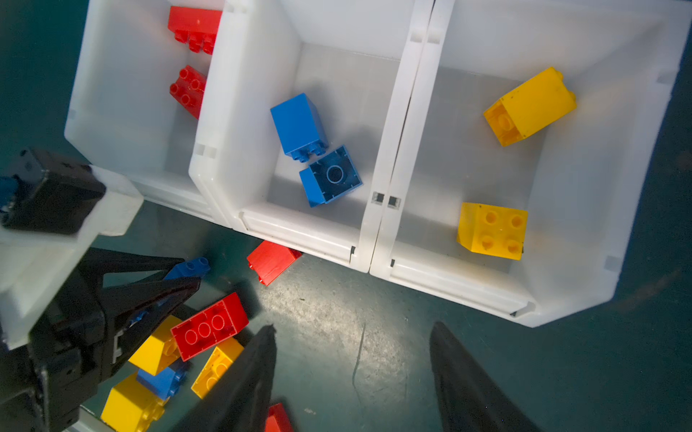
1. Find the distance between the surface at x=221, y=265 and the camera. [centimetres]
24.7
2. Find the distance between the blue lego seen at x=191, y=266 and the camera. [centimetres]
22.5
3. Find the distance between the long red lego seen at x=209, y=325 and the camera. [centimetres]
22.7
